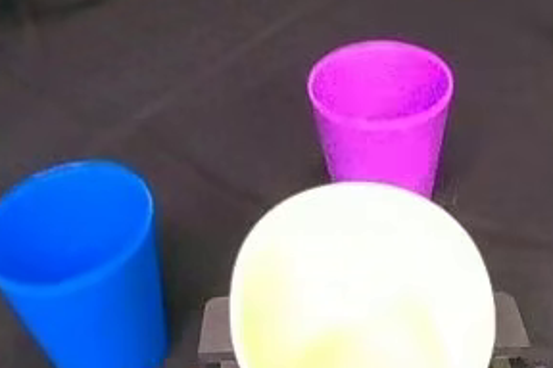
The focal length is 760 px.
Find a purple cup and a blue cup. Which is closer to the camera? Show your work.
Purple cup: at (379, 92), depth ~ 37.3 cm
Blue cup: at (68, 236), depth ~ 31.2 cm
Depths: 31.2 < 37.3
Closer to the camera: blue cup
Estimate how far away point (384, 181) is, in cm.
33.3
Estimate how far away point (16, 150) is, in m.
0.442
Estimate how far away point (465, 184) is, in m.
0.394
